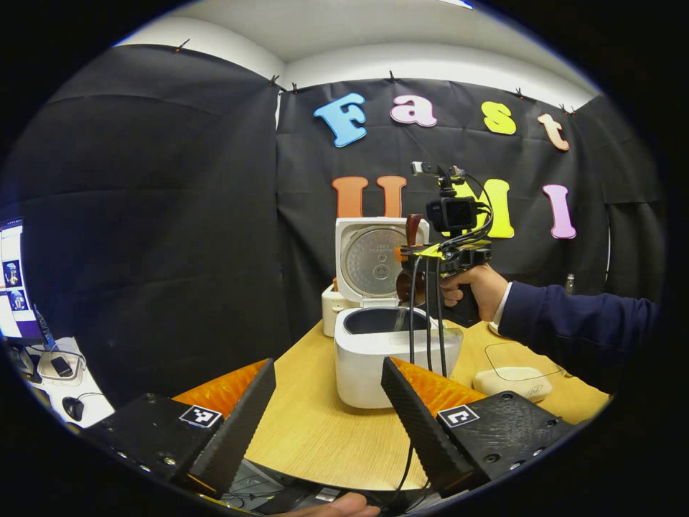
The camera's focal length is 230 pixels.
For the point at <469, 148> and the point at <399, 233>, which is farther from the camera?
=> the point at <469, 148>
How far does the point at <264, 161> sit from the point at <399, 233>? Use mm. Roughly is fine.
=> 698 millimetres
How far is the point at <516, 220> from where the picture was taken? Use mm. Roughly is fine.
=> 759 millimetres
Tell me the distance between the camera and the point at <264, 161>. Use mm. Roughly is fine.
=> 851 millimetres
How far from the camera would you say the point at <495, 148> is? Use mm. Roughly is fine.
=> 752 millimetres
Any idea how far the point at <275, 139> is from the point at <469, 148>? Use mm. Roughly is fine.
=> 877 millimetres
